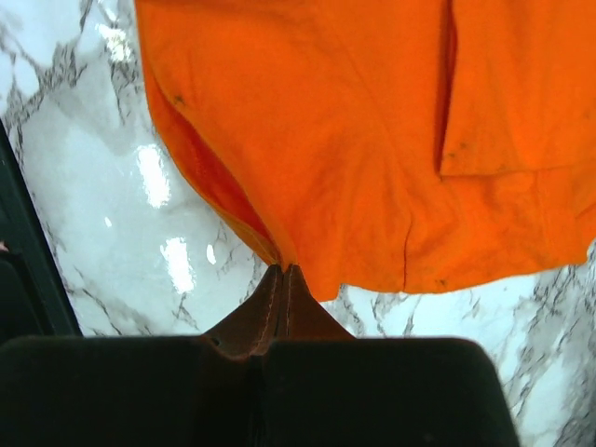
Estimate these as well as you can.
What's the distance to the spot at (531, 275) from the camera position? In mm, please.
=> I'd estimate 260 millimetres.
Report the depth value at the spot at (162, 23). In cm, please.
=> Around 16.9 centimetres.
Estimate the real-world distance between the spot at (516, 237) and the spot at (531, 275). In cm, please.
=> Around 4.5 centimetres.
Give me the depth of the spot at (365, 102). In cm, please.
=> The depth is 19.5 centimetres.
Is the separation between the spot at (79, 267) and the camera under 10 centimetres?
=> no
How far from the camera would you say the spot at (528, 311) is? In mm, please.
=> The camera is 271 millimetres from the spot at (528, 311).
